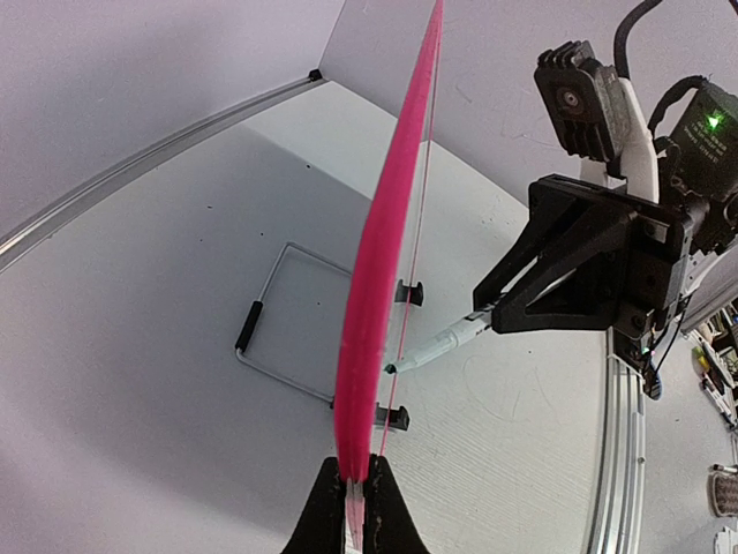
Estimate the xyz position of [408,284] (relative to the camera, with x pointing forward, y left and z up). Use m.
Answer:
(0.480, -0.061, -0.018)

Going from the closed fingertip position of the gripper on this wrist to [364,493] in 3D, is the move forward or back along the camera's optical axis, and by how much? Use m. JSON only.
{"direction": "back", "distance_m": 0.018}

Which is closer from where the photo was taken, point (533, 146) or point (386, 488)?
point (386, 488)

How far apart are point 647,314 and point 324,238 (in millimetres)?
371

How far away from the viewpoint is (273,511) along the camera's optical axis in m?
0.271

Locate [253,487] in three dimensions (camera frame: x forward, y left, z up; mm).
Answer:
(277, 86, -176)

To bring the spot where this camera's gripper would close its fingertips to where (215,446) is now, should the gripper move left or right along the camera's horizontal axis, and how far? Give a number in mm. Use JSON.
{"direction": "left", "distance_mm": 119}

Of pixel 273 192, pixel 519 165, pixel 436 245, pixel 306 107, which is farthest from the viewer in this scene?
pixel 519 165

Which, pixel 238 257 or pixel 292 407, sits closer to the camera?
pixel 292 407

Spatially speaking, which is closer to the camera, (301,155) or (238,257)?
(238,257)

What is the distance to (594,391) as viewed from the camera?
1.614 ft

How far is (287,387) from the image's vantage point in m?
0.344

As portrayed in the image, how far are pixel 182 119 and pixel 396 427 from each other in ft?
1.651

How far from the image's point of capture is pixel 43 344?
0.877ft

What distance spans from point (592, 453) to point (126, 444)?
0.535m

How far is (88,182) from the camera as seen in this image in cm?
39.8

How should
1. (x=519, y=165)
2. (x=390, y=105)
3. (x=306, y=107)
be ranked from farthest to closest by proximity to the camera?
(x=390, y=105)
(x=519, y=165)
(x=306, y=107)

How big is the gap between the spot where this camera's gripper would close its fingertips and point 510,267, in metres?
0.121

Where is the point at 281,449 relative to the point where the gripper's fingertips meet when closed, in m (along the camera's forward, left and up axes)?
(0.213, 0.066, -0.101)

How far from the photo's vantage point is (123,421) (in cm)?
26.5

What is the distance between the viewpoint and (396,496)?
71 millimetres

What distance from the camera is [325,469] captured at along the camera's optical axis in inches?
3.25

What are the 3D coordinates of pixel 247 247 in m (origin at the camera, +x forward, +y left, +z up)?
(0.422, 0.124, 0.025)

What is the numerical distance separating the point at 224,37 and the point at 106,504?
0.577 m

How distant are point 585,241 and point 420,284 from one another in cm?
31.8

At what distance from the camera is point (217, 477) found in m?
0.271

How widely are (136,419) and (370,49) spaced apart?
771 mm
